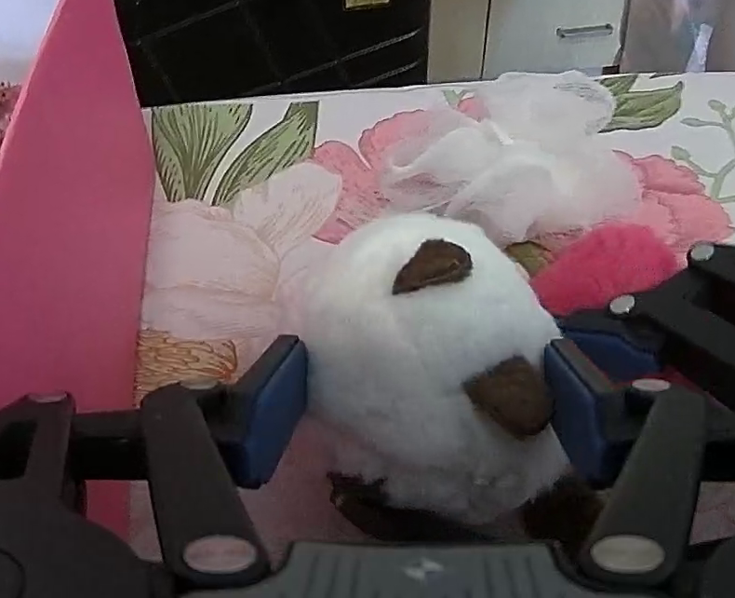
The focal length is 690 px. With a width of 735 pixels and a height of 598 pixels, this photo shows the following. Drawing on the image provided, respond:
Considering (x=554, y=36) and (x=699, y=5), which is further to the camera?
(x=554, y=36)

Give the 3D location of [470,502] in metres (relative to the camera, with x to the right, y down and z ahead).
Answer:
(0.023, 0.047, 0.153)

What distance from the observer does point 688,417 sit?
0.297ft

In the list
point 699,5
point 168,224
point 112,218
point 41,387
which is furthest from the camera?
point 699,5

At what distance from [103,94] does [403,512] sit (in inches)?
5.89

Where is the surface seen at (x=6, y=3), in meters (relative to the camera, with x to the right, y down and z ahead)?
(-0.126, -0.095, 0.199)

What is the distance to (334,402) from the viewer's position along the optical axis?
15.7cm

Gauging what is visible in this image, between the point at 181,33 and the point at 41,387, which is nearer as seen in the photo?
the point at 41,387

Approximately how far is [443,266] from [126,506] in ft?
0.382

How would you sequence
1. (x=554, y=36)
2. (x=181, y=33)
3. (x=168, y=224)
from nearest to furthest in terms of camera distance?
(x=168, y=224)
(x=181, y=33)
(x=554, y=36)

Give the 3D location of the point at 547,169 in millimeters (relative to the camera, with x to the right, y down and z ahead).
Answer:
(59, -42, 219)

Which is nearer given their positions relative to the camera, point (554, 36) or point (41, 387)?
point (41, 387)

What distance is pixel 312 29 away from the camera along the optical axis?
696mm

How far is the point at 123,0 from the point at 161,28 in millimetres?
52

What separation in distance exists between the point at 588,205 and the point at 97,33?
0.544 ft

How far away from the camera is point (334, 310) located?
15.2cm

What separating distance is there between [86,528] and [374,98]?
25.7cm

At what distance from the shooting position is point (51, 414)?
92 mm

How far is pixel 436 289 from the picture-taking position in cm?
14.6

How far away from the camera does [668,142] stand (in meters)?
0.284

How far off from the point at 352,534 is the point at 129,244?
0.118 meters

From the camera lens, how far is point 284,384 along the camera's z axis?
136 mm

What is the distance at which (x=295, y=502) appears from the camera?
0.646 ft
